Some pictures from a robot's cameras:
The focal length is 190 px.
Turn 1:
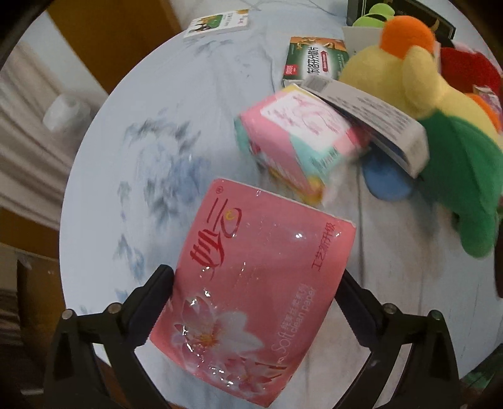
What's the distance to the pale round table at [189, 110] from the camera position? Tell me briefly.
Close to 22.0 cm.
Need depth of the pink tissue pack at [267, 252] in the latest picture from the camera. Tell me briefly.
I'd estimate 9.1 cm.
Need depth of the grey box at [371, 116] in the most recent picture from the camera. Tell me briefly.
The depth is 9.6 cm.
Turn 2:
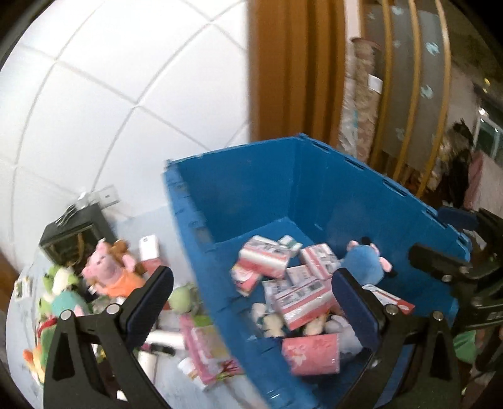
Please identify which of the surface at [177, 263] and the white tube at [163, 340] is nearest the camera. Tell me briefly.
That would be the white tube at [163, 340].
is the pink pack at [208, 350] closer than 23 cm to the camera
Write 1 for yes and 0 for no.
0
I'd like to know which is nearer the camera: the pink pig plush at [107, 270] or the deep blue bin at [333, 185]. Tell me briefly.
It looks like the pink pig plush is nearer.
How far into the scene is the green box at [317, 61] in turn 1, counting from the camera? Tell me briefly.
Estimated at 17.9 cm.
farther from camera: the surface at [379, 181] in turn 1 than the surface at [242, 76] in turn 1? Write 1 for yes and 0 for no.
0
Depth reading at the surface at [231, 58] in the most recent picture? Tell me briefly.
Roughly 58.0 cm from the viewpoint.
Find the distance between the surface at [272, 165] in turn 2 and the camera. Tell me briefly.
I'd estimate 56.4 cm.
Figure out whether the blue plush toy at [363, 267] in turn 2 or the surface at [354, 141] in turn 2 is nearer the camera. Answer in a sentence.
The blue plush toy at [363, 267] in turn 2 is in front.
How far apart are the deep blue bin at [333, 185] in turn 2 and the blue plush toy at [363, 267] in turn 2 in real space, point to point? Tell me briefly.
My estimate is 22.8 cm.
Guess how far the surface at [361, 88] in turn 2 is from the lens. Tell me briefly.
It's roughly 81.0 cm from the lens.
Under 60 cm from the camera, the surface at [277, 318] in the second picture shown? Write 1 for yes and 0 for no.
1
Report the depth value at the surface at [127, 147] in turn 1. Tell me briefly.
That's 22.2 cm.
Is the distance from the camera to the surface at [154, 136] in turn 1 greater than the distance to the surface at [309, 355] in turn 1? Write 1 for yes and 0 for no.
1
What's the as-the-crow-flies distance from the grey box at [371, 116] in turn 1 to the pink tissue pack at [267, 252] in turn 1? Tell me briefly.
Around 10.7 cm.
